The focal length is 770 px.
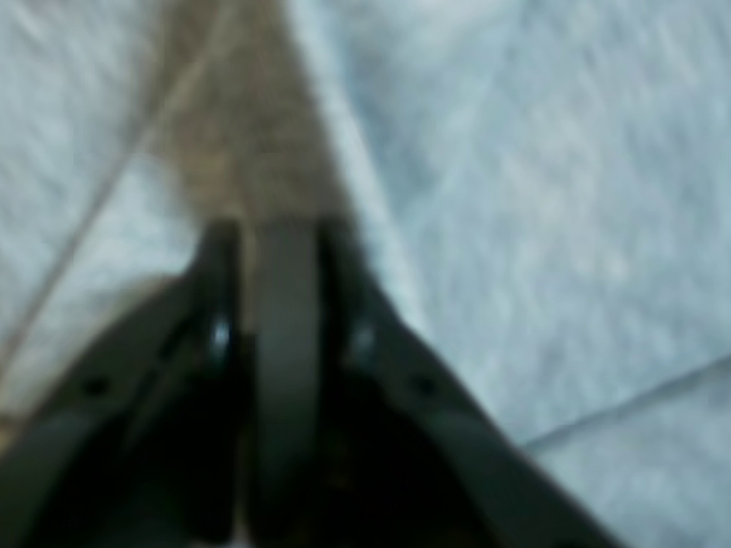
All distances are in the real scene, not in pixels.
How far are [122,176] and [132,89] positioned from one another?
1.7 centimetres

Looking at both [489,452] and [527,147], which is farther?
[527,147]

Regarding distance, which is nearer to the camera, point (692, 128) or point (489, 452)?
point (489, 452)

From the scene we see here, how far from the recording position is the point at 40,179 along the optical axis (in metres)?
0.156

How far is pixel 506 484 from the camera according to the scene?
0.239 ft

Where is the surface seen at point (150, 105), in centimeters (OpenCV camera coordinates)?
(-4.3, -3.4, 15.2)

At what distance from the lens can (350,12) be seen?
124 millimetres

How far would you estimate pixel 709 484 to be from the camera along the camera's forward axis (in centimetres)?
15.5

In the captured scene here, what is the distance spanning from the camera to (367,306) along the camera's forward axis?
103 millimetres

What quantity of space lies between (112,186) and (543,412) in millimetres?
96

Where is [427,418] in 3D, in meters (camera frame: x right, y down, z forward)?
(0.006, 0.015, 0.082)

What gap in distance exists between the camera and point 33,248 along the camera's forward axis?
0.158 m

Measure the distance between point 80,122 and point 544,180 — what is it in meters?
0.093

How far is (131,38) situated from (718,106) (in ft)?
0.369

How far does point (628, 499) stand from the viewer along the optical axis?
0.503 feet

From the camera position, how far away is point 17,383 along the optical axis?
15.8 centimetres

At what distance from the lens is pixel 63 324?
0.155m

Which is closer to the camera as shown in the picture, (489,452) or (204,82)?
(489,452)

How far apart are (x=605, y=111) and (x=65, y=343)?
11.7cm

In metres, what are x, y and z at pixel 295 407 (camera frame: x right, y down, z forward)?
(-0.009, 0.017, 0.099)
